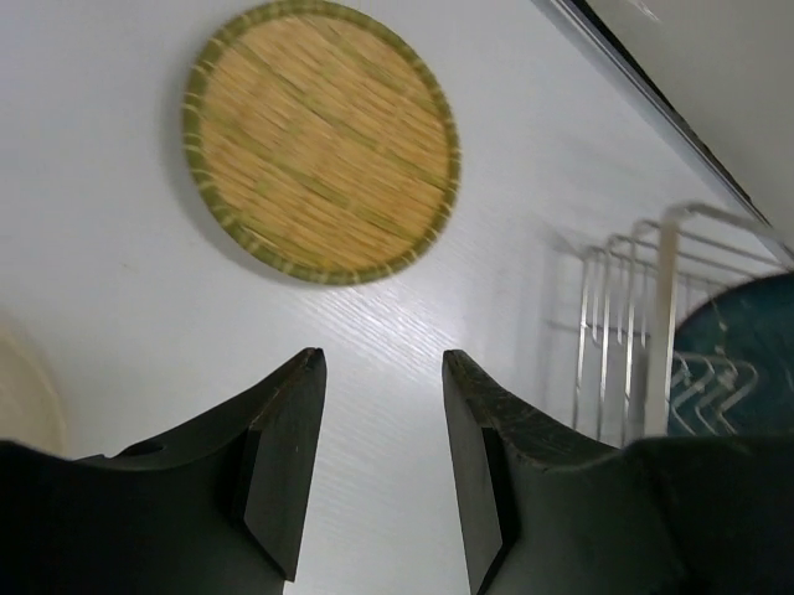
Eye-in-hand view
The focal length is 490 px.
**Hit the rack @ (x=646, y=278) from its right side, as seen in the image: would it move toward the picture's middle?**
Yes

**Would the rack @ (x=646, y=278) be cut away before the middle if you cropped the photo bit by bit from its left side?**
No

